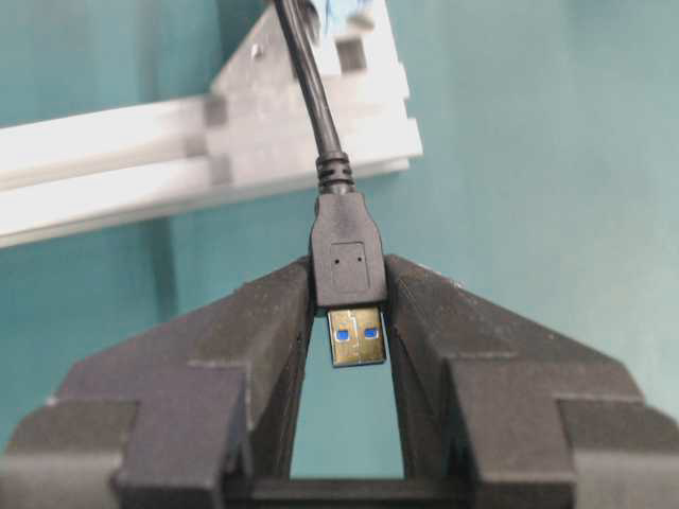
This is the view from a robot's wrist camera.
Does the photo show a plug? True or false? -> True.
